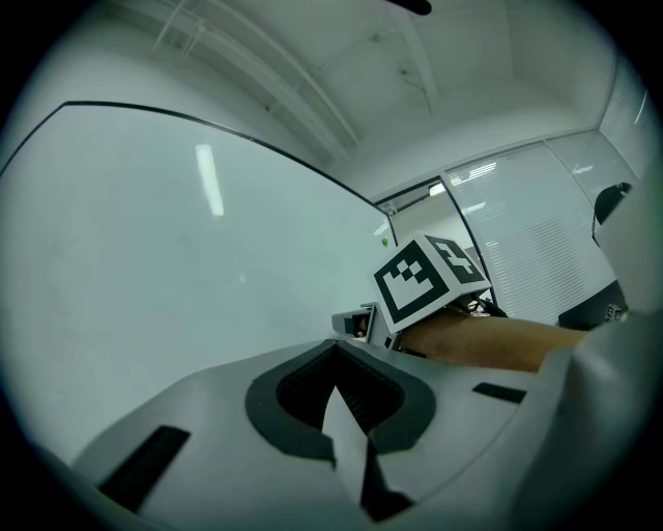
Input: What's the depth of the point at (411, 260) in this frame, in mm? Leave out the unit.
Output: 128
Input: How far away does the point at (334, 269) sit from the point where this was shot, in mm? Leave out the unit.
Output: 319
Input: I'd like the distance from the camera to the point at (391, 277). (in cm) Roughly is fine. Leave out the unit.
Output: 14
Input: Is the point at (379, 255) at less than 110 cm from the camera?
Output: Yes
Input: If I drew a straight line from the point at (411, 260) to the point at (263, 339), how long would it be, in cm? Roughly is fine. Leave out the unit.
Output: 20
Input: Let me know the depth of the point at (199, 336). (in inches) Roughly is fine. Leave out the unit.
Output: 5
